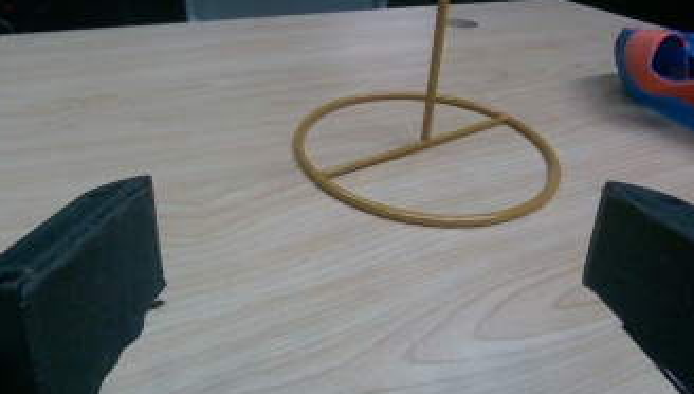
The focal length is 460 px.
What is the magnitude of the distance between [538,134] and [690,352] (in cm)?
25.0

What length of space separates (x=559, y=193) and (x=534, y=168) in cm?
2.5

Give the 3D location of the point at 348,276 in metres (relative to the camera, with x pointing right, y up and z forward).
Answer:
(0.000, -0.033, 0.195)

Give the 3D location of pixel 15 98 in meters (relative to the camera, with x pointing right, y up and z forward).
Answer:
(-0.243, 0.072, 0.323)

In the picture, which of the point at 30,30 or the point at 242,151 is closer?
the point at 242,151

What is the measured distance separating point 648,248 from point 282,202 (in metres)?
0.176

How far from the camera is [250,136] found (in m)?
0.292

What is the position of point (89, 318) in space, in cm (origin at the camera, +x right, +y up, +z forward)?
(-3.9, -1.8, 6.9)

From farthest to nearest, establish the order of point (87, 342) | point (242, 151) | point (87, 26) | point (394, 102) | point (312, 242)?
point (87, 26) → point (394, 102) → point (242, 151) → point (312, 242) → point (87, 342)

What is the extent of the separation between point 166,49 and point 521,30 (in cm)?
39.6

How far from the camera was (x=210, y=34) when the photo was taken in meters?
0.472

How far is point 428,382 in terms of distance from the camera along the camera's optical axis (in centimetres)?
15.6

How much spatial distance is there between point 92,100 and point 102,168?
10.4cm

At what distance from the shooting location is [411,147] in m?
0.283

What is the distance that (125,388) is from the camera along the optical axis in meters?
0.147

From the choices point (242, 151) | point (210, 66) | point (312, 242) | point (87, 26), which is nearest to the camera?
point (312, 242)

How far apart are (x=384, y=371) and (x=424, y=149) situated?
16.2cm

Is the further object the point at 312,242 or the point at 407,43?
the point at 407,43

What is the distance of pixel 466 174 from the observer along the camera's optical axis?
26.7 cm

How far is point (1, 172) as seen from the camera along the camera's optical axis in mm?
244

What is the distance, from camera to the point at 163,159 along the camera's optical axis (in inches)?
10.39

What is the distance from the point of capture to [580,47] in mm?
493
